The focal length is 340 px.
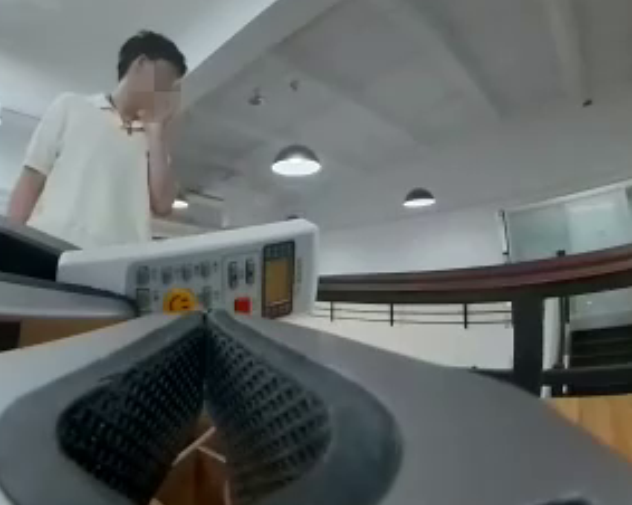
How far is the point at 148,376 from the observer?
7.9 centimetres

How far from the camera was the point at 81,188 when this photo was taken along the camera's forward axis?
85.7cm

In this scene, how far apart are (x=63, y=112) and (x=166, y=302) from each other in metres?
1.107

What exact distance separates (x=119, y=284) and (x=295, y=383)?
0.112m

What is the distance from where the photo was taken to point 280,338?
9.9 cm

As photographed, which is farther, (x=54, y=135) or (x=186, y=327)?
(x=54, y=135)

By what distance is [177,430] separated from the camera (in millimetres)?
99

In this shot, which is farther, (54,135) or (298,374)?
(54,135)

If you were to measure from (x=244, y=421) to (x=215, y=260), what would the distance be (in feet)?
0.319

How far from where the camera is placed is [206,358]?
10.7 cm

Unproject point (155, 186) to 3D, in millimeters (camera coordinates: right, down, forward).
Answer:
(-551, -210, 1071)

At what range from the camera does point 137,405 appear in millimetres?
77

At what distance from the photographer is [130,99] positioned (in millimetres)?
984

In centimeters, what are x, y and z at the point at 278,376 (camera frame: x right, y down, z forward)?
(-0.8, 3.1, 8.8)

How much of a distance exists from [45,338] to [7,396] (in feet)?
0.255

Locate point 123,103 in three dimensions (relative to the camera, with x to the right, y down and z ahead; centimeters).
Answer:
(-67.0, -50.7, 98.0)

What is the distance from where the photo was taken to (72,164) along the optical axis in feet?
2.764

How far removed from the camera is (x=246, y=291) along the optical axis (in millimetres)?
192

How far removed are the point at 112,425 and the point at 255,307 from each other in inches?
5.09

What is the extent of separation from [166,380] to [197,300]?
0.090m
